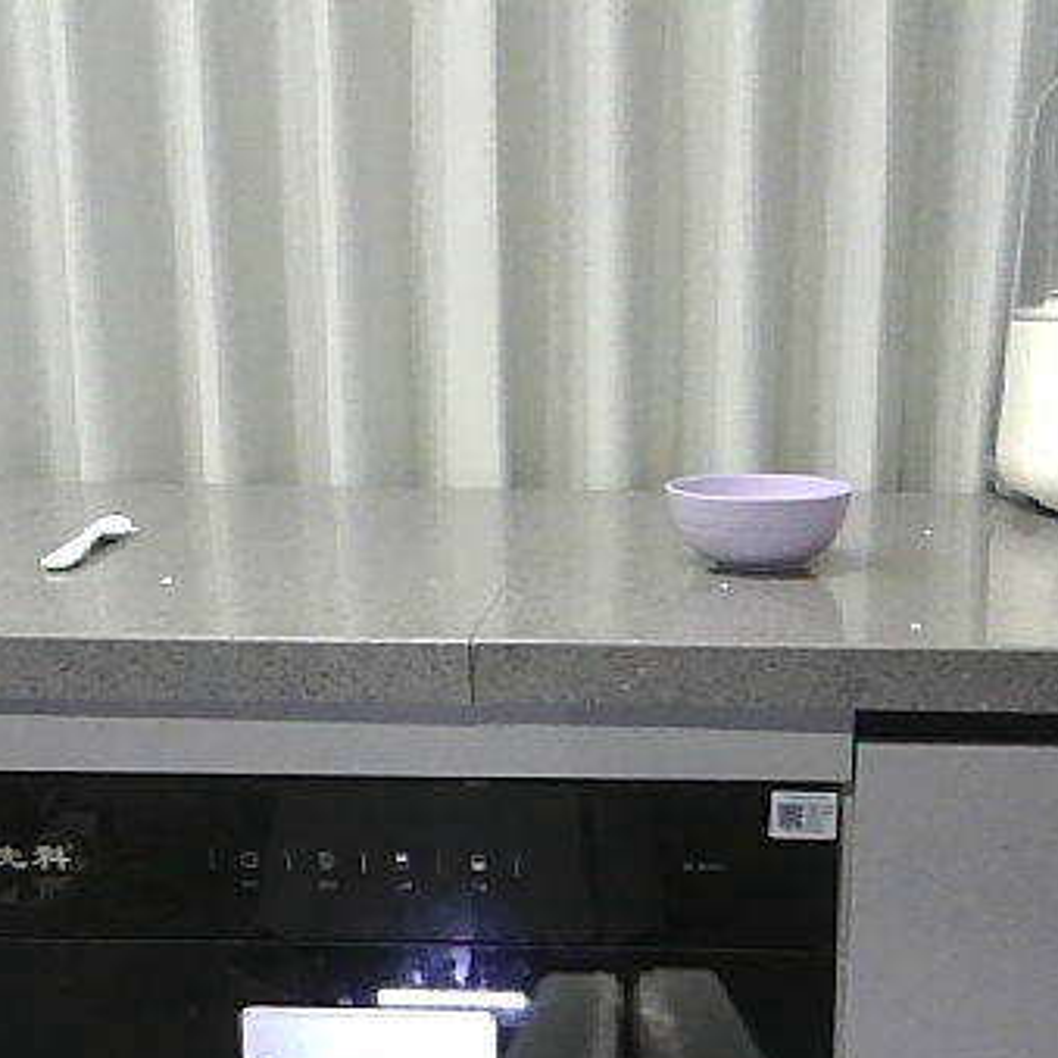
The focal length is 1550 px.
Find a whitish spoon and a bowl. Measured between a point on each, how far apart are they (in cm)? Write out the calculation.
Whitish spoon: pixel (110, 529), depth ~ 121.6 cm
Bowl: pixel (753, 522), depth ~ 106.3 cm
Offset across the image ~ 49.0 cm
Depth offset = 121.6 - 106.3 = 15.3 cm
Distance = sqrt(offset across the image**2 + depth offset**2) = sqrt(49.0**2 + 15.3**2) = 51.3 cm
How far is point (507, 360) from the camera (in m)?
1.50
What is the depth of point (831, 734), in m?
0.93
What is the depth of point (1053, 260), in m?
1.35
